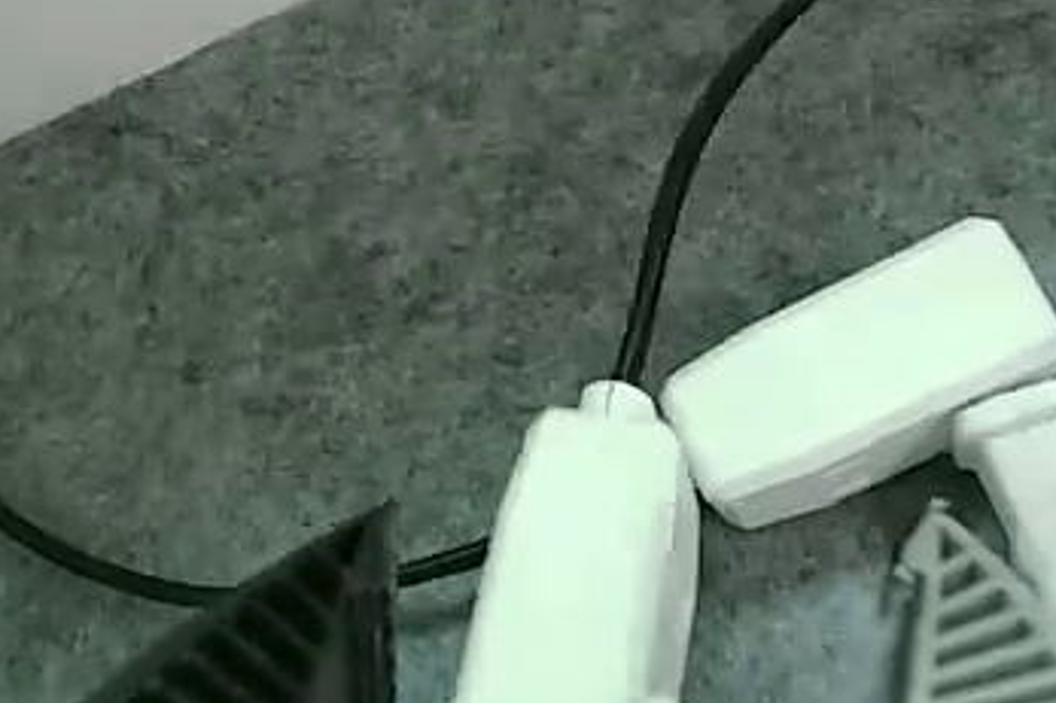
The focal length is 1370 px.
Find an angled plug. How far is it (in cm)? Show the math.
Pixel: (862, 372)
Edges: (692, 465), (1043, 290)
Size in pixels = √((1043 - 692)² + (465 - 290)²) = 392 px
Real size ≈ 5.0 cm
Distance from the camera = focal length · real size / size in pixels = 1370 · 5.0 / 392 = 17.5 cm
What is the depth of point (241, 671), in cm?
10.5
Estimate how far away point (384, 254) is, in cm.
23.5
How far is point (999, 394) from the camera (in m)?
0.179
